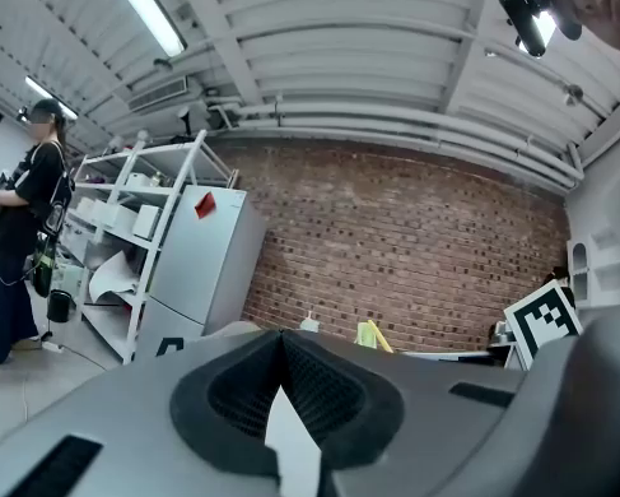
* **straight-line distance the surface at <99, 240> to the surface at <394, 133>:** 3.0 m.
* **line length the surface at <103, 298> to the surface at <264, 91>:** 3.0 m.
* **the surface at <394, 133> z distance from camera:** 1.6 m.
